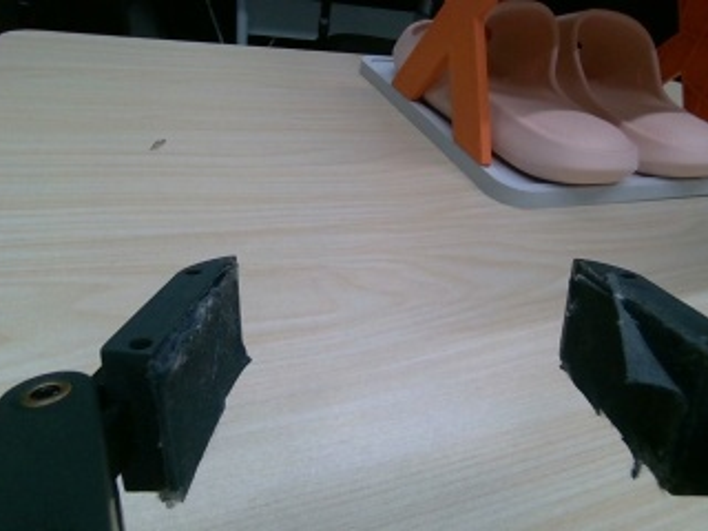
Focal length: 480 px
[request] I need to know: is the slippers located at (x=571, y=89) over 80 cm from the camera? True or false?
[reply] false
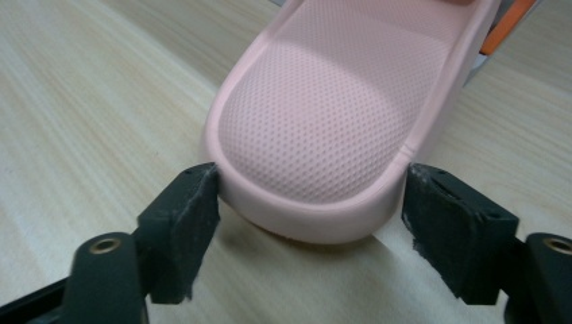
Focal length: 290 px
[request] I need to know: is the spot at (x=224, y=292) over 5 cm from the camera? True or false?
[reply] true
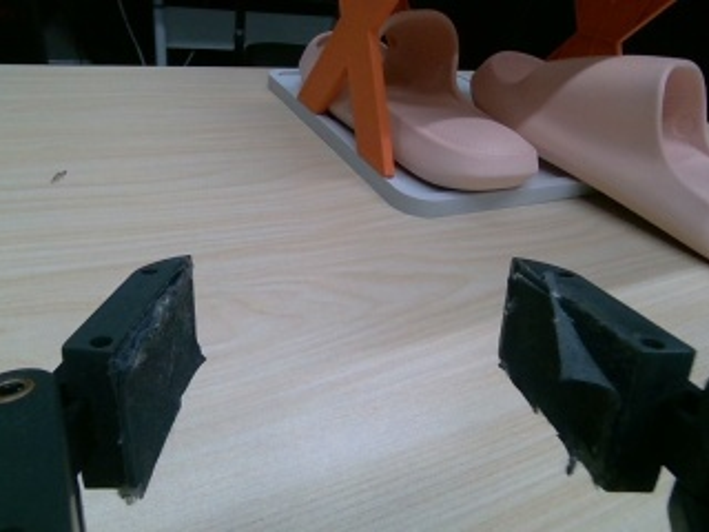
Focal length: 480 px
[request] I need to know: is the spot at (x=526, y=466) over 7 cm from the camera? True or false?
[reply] true
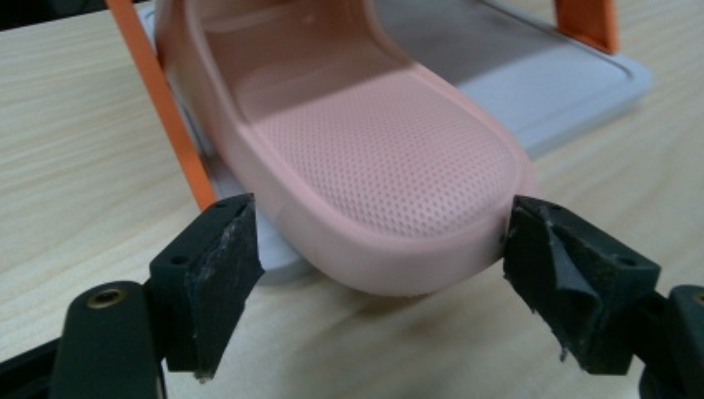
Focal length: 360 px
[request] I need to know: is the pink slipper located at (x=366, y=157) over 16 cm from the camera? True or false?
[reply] false
